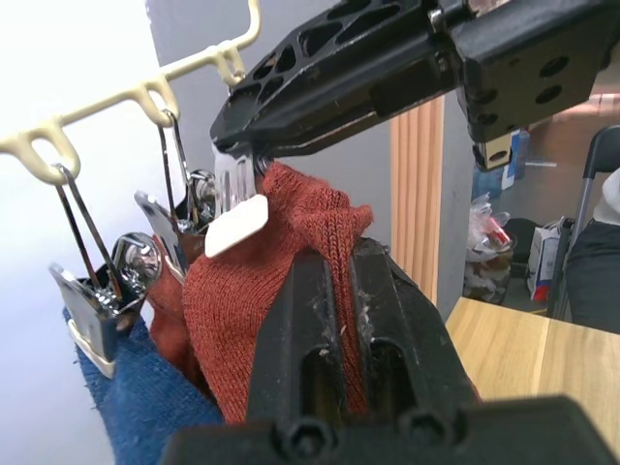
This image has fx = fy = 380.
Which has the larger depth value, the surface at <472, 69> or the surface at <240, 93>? surface at <240, 93>
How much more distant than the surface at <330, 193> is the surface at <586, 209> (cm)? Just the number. 80.8
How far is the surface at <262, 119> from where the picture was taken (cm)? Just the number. 11.2
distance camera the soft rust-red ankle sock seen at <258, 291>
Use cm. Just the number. 10.4
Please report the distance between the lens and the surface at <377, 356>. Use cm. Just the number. 6.5
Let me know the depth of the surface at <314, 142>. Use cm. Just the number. 11.6
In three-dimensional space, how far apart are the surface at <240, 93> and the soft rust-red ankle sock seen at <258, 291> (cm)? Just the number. 6.6
